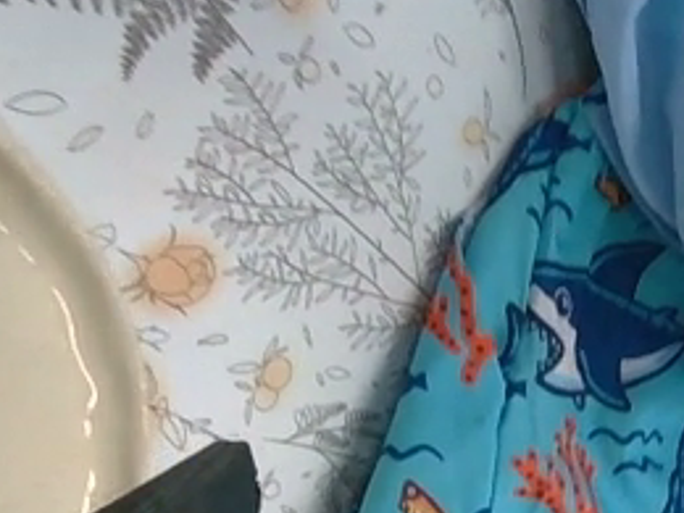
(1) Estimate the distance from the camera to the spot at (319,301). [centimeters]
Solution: 30.7 cm
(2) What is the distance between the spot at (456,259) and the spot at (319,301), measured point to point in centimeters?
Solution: 4.5 cm
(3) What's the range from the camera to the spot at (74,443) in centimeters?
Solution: 26.1 cm
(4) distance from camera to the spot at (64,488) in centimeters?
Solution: 26.1 cm
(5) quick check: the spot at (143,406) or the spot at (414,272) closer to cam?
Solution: the spot at (143,406)
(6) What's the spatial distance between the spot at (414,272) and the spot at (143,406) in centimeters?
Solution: 10.0 cm
